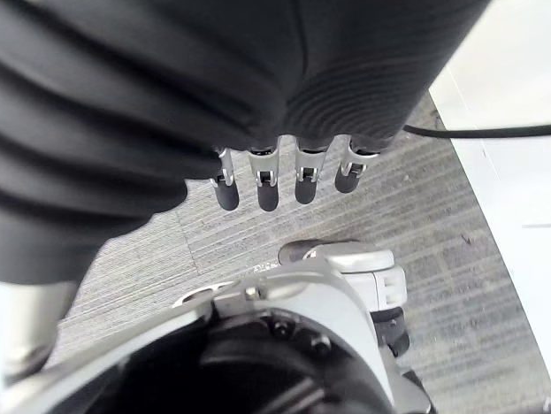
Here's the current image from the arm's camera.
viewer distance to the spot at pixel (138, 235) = 61.8 cm
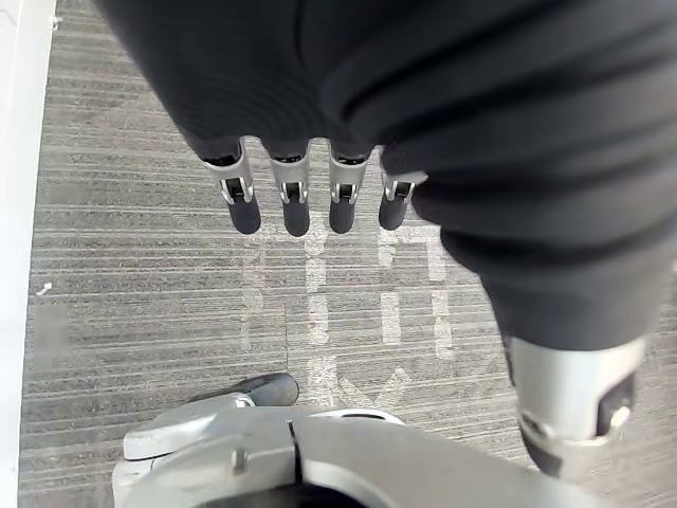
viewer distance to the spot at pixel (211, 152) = 9.4 cm
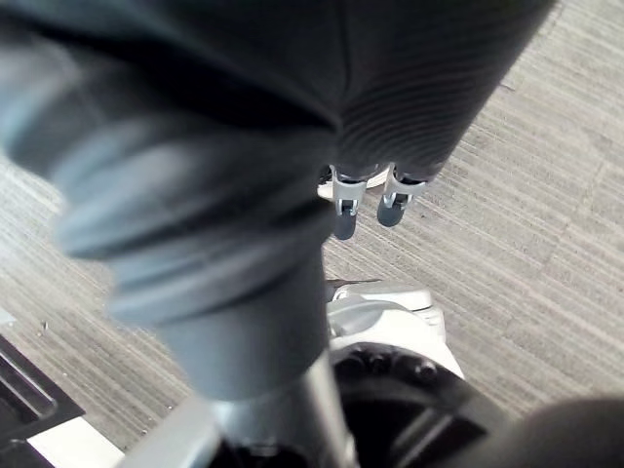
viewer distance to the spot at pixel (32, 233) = 73.9 cm
